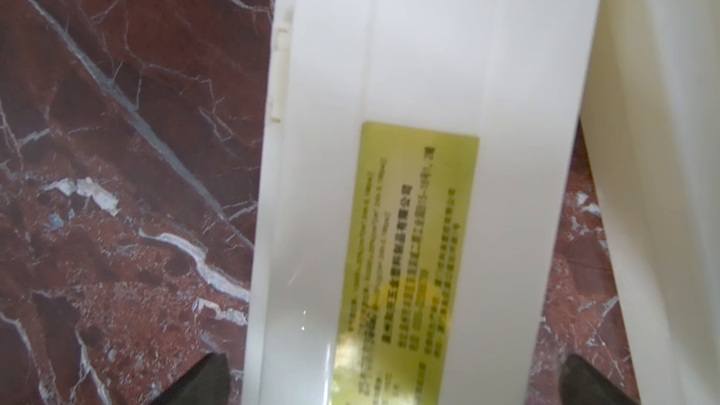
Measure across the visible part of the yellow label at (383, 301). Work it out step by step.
Actual size ~ 3.0 cm
Edge pixels: (342, 296), (451, 311)
Apparent size = sqrt((451 - 342)**2 + (311 - 296)**2) = 110 px
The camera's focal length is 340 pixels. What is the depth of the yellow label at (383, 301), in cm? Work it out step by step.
Depth = focal length * actual size / apparent size = 340 * 3.0 / 110 = 9.3 cm
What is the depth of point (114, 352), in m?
0.222
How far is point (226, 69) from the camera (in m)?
0.191
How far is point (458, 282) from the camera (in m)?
0.087
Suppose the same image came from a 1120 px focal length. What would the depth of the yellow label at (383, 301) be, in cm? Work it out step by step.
Depth = focal length * actual size / apparent size = 1120 * 3.0 / 110 = 30.5 cm
